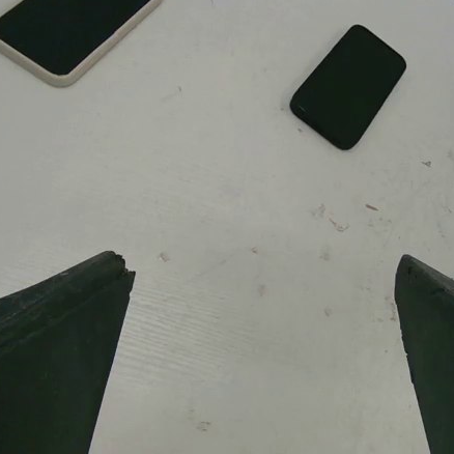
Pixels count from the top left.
black slab (x, y):
(x=348, y=86)
pale-rimmed phone pixel:
(x=76, y=12)
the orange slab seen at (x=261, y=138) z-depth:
orange slab not found
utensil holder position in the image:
can't see any utensil holder
